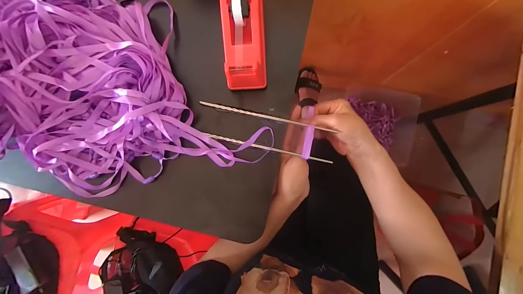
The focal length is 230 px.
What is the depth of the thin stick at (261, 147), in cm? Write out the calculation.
Edge pixels: (206, 135), (333, 162)
Actual size ≈ 20.3 cm
Size in the image = √((333 - 206)² + (162 - 135)²) = 130 px
Depth = focal length · actual size / size in the image = 230 · 20.3 / 130 = 35.9 cm
